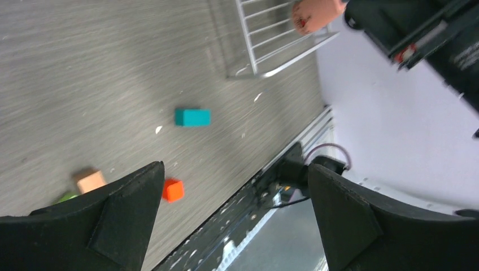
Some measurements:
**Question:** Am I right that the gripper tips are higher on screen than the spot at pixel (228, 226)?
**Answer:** yes

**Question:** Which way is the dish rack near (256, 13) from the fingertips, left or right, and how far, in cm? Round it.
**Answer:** 4 cm right

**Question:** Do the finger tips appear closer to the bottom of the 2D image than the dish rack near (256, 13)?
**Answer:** yes

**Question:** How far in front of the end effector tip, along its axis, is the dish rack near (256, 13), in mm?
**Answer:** 415 mm

